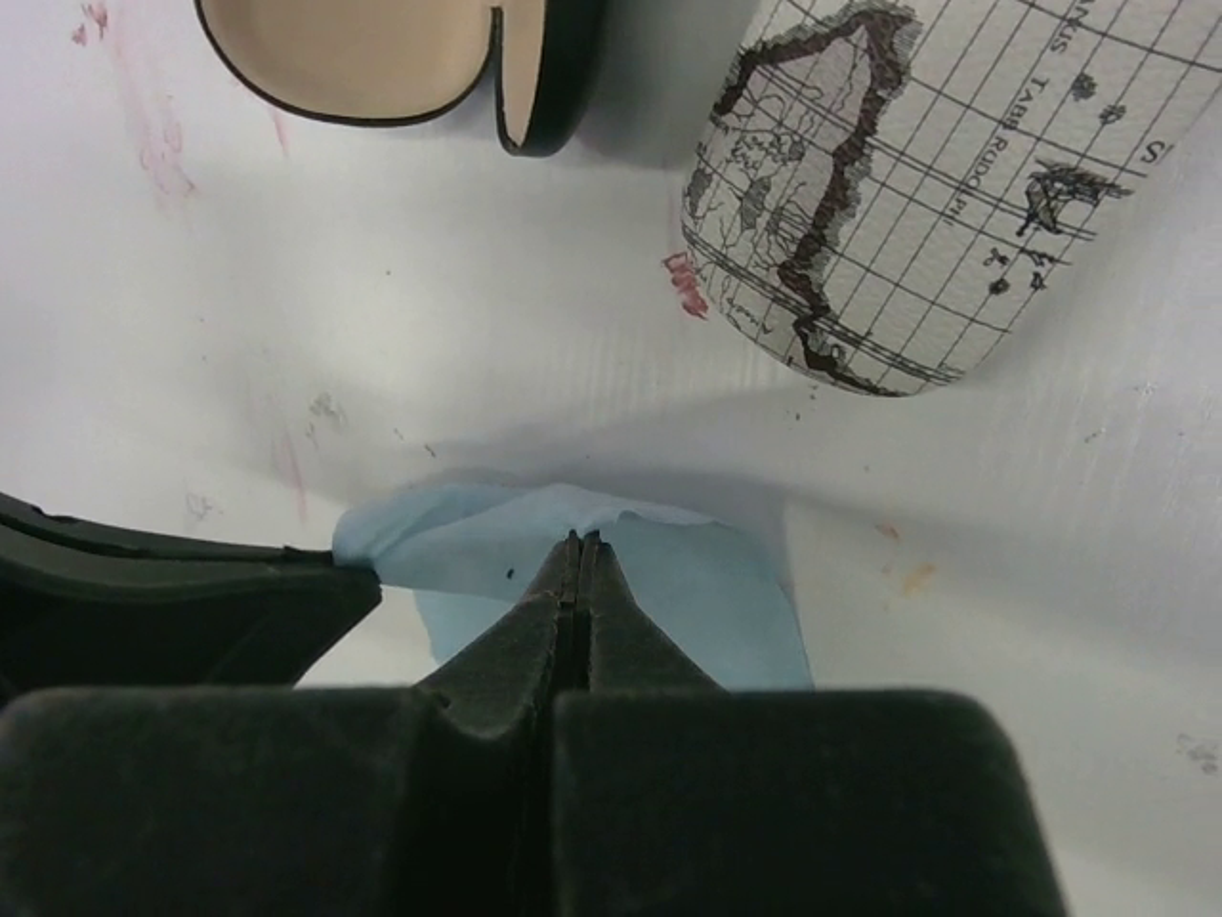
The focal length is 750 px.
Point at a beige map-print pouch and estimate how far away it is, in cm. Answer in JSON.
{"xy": [917, 193], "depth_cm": 10.5}
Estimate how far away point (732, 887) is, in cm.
2.9
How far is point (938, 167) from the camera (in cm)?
10.2
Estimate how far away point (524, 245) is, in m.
0.186
